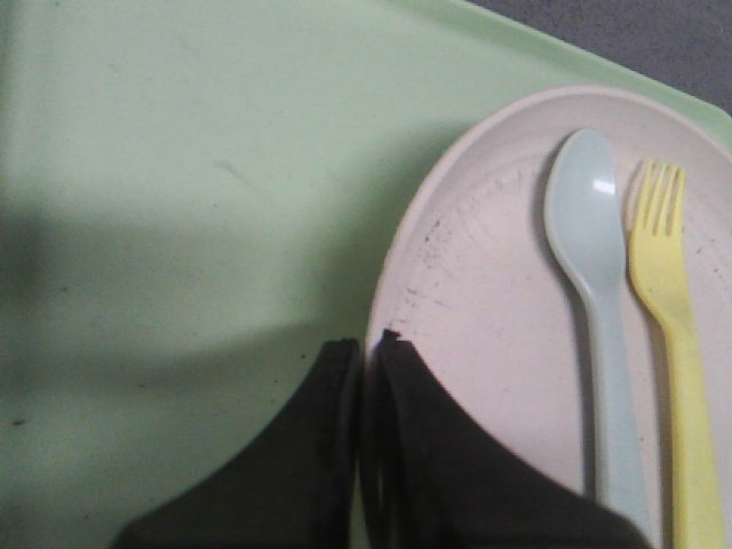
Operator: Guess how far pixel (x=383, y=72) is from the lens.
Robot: About 0.192 m.
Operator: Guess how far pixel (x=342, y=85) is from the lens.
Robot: About 0.180 m.
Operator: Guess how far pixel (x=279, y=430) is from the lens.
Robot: About 0.078 m.
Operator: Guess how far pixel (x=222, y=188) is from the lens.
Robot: About 0.146 m.
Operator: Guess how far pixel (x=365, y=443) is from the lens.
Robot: About 0.107 m.
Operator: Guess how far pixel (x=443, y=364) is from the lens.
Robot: About 0.147 m.
